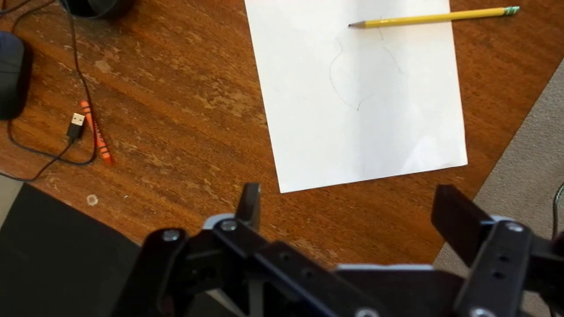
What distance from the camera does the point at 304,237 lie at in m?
0.398

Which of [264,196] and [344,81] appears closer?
[344,81]

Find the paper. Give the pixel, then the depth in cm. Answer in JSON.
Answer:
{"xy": [361, 99], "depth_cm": 36.9}

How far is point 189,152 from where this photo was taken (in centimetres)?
39.8

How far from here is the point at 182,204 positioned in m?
0.408

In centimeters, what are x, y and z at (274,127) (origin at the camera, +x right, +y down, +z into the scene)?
(-1.3, -3.9, 38.3)

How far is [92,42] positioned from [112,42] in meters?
0.025

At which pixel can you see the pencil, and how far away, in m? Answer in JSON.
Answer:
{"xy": [434, 18], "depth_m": 0.348}

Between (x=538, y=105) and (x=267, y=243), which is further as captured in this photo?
(x=538, y=105)

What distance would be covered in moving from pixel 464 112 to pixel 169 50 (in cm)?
34.6

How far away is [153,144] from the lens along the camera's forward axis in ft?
1.315

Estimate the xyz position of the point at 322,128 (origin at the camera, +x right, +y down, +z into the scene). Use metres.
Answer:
(0.044, -0.037, 0.378)

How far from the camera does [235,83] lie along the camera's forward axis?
38.1 centimetres

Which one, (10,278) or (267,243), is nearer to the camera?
(267,243)

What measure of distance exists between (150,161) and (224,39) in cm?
17.5

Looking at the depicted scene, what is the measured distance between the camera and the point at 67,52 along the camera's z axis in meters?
0.396

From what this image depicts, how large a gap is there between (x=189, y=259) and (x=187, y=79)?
1.049ft

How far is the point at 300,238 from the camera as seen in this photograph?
0.399 metres

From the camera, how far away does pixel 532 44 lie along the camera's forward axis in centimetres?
34.3
